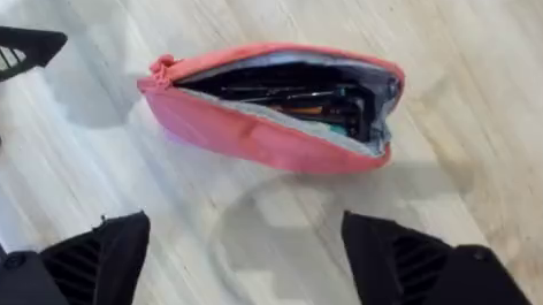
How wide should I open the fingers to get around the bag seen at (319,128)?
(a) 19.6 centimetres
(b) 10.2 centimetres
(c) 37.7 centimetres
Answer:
b
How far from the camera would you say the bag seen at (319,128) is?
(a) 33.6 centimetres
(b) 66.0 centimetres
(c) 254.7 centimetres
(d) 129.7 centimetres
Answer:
a
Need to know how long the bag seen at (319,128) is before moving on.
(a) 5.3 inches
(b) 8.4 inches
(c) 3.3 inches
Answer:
b
